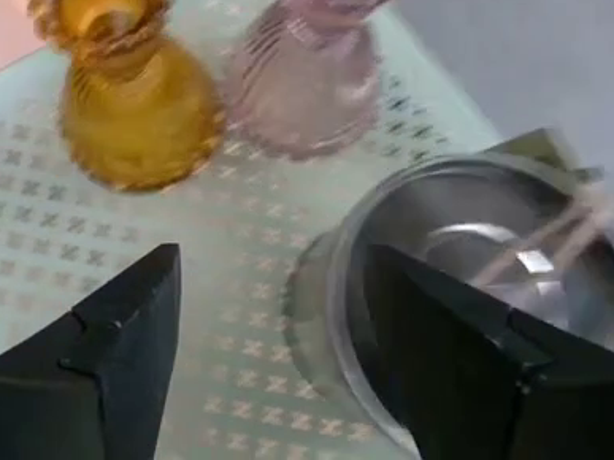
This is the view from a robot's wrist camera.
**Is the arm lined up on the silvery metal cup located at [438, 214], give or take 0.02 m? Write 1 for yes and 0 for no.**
0

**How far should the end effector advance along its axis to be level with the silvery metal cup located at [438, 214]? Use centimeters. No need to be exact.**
2 cm.

